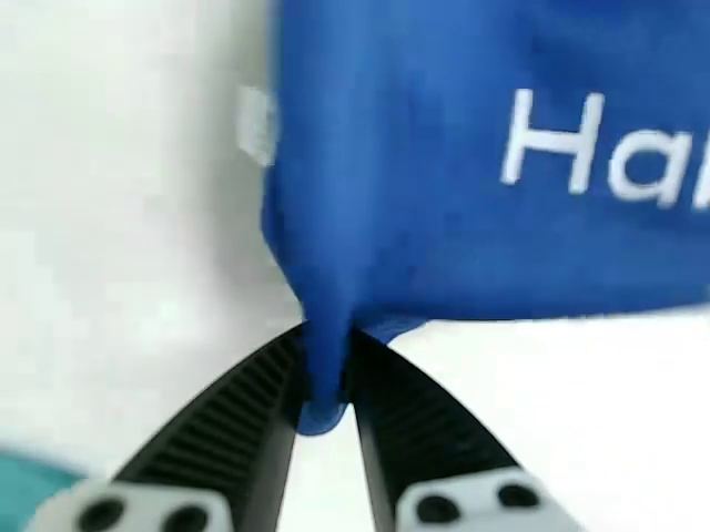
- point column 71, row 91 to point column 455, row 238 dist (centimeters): 11.6
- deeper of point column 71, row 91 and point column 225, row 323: point column 225, row 323
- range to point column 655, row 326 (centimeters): 17.1
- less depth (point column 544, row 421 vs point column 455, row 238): point column 455, row 238
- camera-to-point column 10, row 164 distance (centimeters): 14.9
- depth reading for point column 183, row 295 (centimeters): 16.6
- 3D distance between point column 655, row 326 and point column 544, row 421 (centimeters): 5.1
